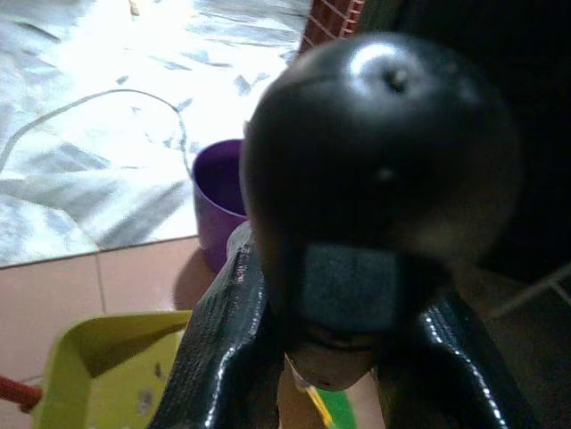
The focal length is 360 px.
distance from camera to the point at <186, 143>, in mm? Its depth is about 1308 mm.
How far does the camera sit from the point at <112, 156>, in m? It's 1.173 m away.
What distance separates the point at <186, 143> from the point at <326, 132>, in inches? Straight line: 52.4 in.
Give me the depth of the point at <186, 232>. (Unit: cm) I'd estimate 103.6 cm.
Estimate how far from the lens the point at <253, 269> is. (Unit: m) That's 0.068 m.
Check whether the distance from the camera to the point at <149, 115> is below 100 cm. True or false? false
